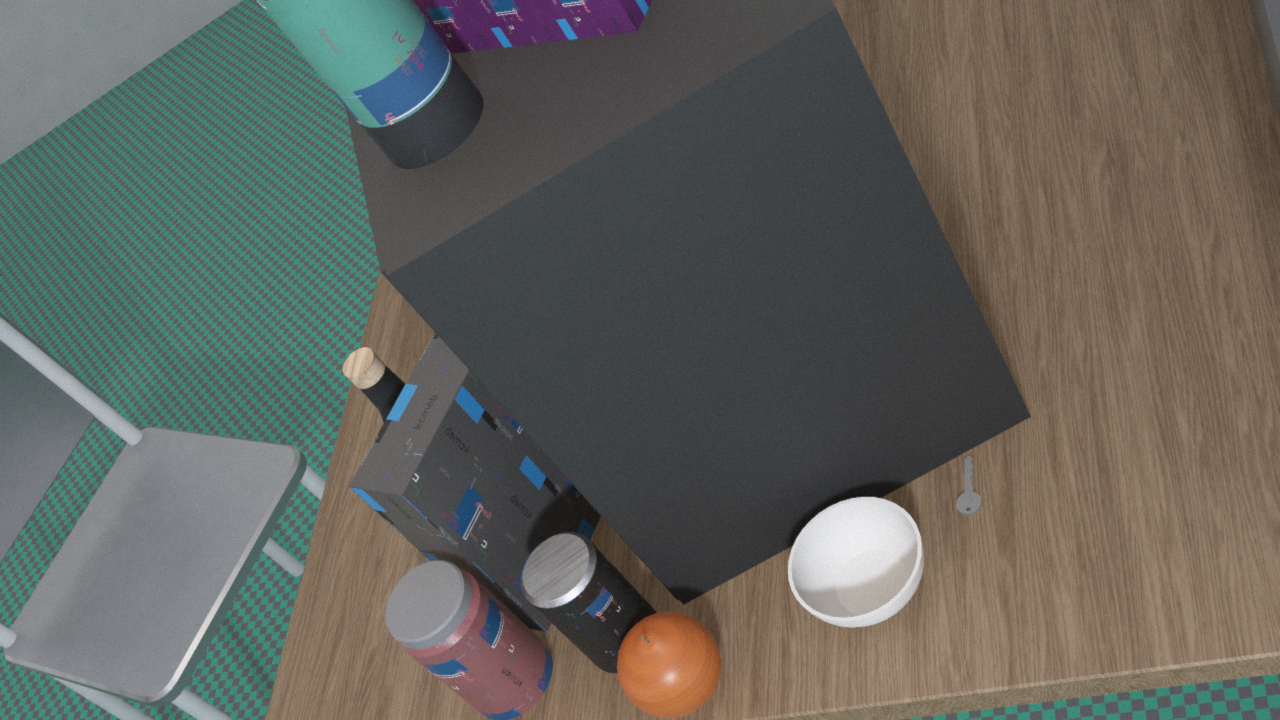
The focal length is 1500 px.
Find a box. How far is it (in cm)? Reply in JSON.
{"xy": [468, 480], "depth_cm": 118.4}
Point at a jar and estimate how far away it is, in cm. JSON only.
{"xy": [469, 640], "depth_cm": 115.9}
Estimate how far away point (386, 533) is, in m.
1.441
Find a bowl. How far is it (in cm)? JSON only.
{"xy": [857, 562], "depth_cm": 117.5}
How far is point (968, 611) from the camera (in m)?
1.111
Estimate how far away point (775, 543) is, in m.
1.210
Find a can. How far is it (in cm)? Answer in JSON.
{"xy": [583, 596], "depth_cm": 113.7}
